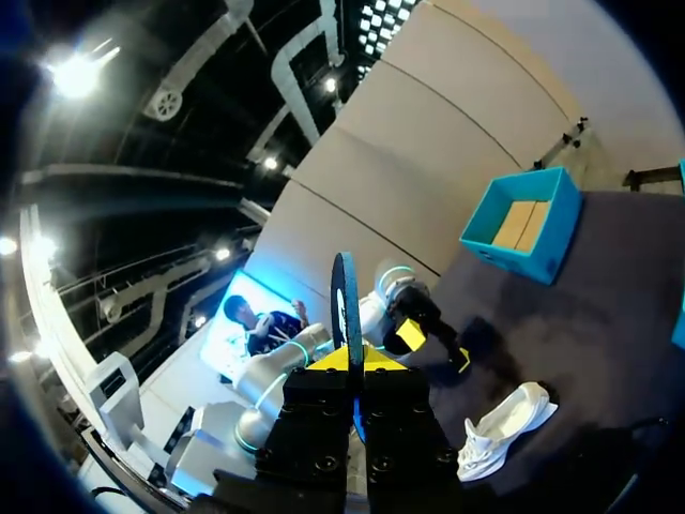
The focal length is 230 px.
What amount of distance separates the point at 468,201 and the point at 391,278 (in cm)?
178.4

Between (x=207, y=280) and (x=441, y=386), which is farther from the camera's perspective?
(x=207, y=280)

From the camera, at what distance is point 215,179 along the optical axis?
12.823ft

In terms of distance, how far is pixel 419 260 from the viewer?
2.059 m

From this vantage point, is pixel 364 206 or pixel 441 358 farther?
pixel 364 206

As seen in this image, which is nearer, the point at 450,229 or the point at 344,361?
the point at 344,361

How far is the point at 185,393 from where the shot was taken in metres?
1.897

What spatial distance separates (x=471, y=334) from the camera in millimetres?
636

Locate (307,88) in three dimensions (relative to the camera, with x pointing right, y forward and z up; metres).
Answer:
(-1.150, 3.944, 4.023)

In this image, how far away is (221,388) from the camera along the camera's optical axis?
7.861ft

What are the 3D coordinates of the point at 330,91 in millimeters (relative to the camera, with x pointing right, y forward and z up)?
(-694, 4456, 4334)

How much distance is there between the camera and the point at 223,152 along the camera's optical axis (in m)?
3.625

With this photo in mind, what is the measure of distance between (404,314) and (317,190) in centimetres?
170.0

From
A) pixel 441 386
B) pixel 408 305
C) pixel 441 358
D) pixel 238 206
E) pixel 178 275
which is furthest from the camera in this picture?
pixel 238 206

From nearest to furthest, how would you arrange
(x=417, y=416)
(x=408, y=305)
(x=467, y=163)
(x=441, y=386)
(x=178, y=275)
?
(x=417, y=416), (x=408, y=305), (x=441, y=386), (x=467, y=163), (x=178, y=275)

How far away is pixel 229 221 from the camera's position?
4.904m

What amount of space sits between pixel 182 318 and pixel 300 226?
175.79 inches

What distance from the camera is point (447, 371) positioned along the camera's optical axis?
63.0cm

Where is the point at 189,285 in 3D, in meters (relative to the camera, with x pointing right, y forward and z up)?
(-4.125, 4.408, -0.545)

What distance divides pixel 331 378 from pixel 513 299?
66.7 cm

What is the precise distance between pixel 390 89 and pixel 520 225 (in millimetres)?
1690

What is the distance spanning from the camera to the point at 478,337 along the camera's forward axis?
23.51 inches

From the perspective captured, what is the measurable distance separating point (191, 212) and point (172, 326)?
2.564 m
